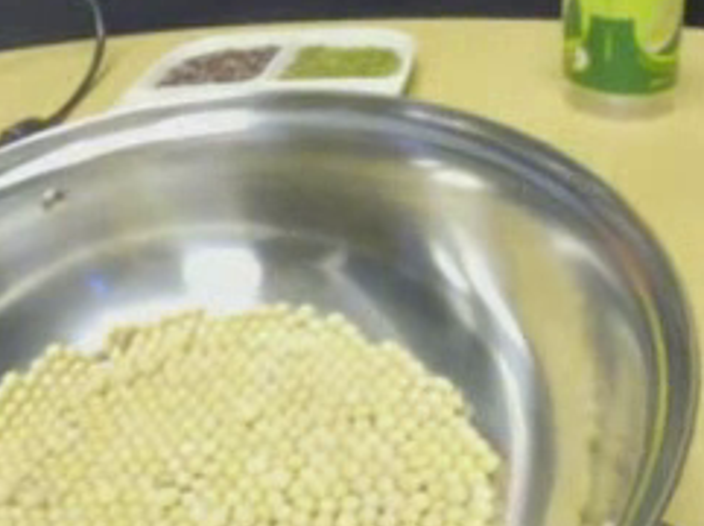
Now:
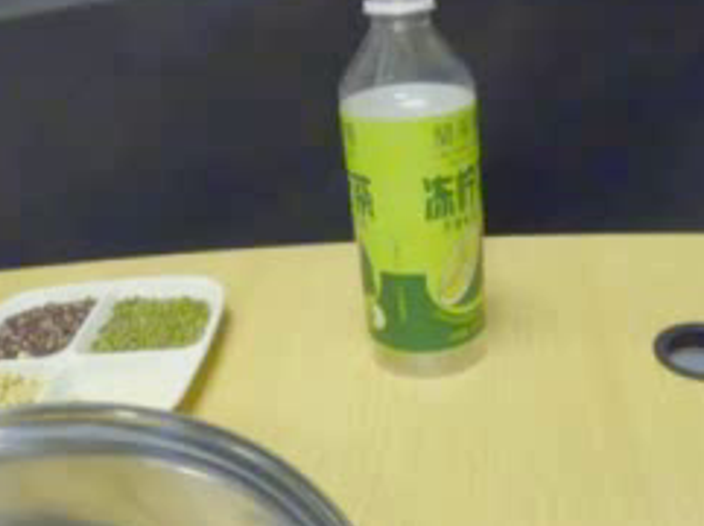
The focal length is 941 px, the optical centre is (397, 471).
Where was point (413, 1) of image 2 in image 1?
out of view
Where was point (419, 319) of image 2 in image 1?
[622, 62]
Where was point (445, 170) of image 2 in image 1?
out of view
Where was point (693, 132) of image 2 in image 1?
out of view
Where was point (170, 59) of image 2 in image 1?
out of view
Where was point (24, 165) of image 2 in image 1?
out of view
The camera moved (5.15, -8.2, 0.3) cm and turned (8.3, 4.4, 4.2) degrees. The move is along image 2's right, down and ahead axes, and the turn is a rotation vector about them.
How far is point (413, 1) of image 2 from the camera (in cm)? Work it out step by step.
Match in image 1: out of view, so can't triangulate
Depth ≈ 36.5 cm
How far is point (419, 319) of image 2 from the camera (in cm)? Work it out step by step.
Match in image 1: (622, 62)
Lens distortion: too large to triangulate
Depth ≈ 45.2 cm
